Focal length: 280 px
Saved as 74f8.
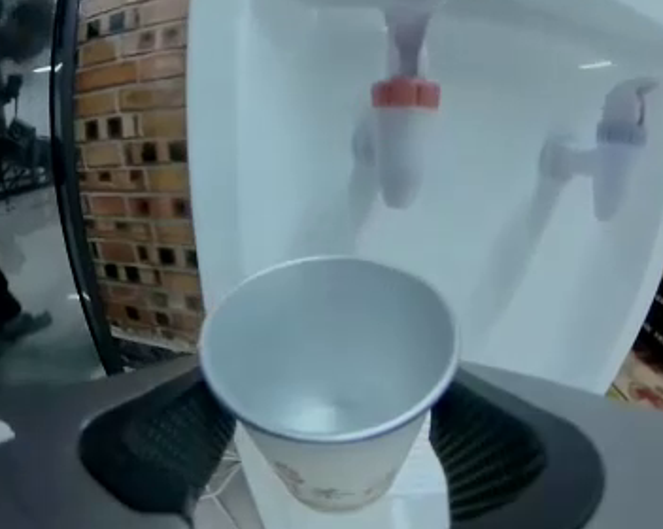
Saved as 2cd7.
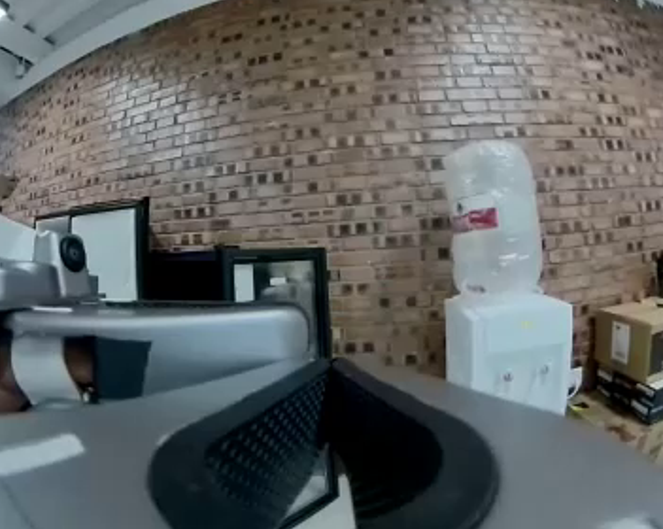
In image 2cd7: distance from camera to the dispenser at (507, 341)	656 millimetres.
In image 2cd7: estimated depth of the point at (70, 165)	1336 millimetres.
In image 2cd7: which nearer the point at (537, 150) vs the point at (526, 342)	The point at (526, 342).
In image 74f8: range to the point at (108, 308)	707 millimetres.
